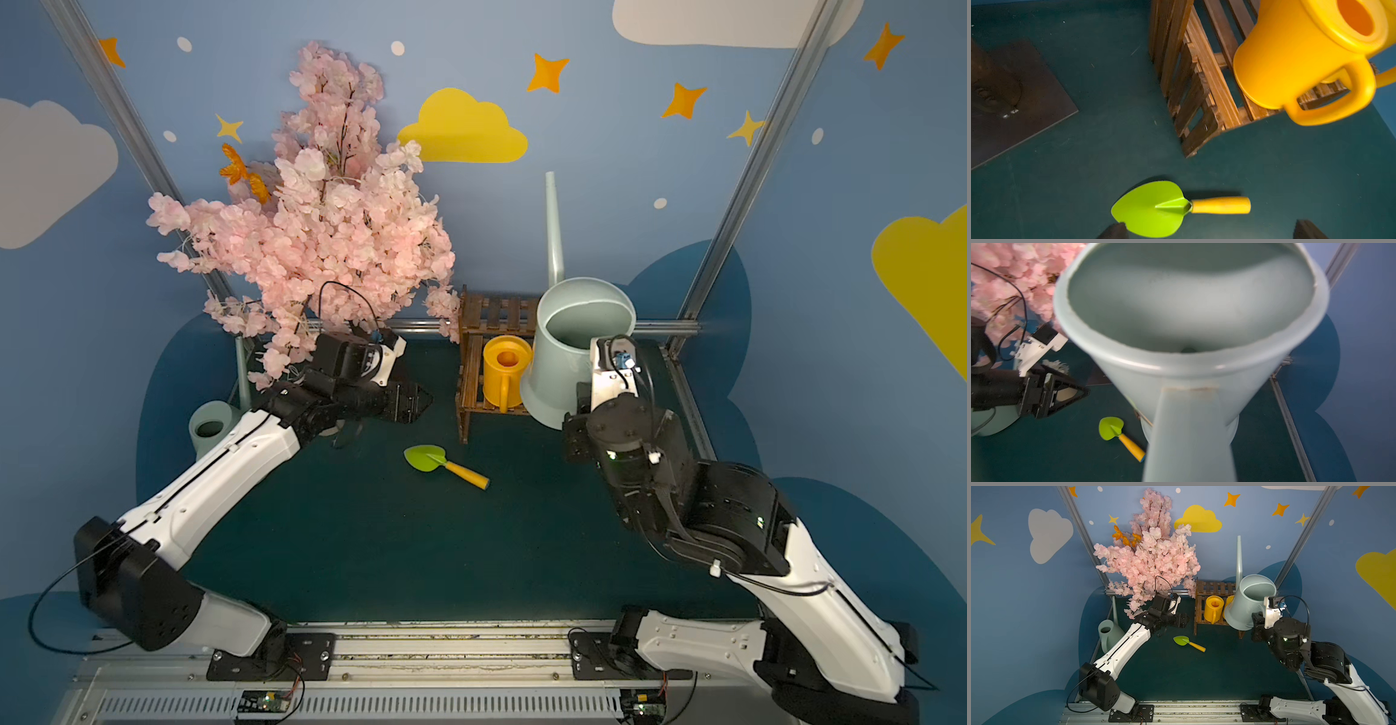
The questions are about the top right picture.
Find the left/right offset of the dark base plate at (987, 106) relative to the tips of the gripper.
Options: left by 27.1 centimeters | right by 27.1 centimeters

left by 27.1 centimeters

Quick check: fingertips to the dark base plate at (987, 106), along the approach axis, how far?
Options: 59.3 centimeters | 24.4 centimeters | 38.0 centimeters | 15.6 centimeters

15.6 centimeters

